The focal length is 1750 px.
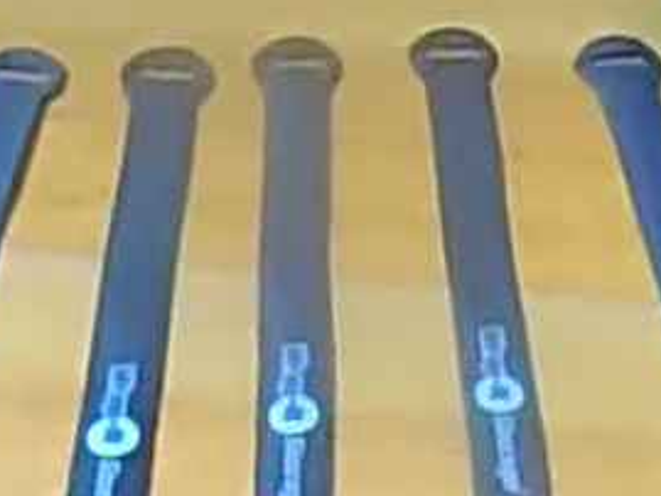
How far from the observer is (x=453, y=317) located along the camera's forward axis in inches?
19.09

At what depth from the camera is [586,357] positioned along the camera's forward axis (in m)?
0.473

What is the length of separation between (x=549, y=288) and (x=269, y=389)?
0.285ft

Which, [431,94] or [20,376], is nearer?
[20,376]

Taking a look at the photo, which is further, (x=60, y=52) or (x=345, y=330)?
(x=60, y=52)

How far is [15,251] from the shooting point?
0.502 m

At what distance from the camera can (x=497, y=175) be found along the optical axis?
526mm

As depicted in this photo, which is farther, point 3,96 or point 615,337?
point 3,96

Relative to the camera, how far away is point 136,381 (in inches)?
18.44

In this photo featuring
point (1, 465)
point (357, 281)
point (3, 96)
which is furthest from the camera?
point (3, 96)

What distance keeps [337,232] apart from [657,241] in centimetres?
9.3

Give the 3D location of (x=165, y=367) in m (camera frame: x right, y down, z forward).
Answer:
(-0.044, 0.032, 0.474)

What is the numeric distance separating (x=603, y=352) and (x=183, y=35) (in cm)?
18.3

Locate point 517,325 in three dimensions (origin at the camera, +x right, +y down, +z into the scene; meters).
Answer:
(0.052, 0.021, 0.483)

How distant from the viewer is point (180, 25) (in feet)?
1.886

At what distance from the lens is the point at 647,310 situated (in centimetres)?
48.6

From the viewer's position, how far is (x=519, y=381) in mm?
467

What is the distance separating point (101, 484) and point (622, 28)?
0.243 metres

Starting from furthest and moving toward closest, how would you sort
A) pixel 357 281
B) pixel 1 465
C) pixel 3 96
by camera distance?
pixel 3 96, pixel 357 281, pixel 1 465

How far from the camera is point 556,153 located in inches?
20.99

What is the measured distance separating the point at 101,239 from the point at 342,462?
0.106 meters

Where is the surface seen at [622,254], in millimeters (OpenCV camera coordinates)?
(85, 2, 503)

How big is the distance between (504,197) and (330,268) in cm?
6.0
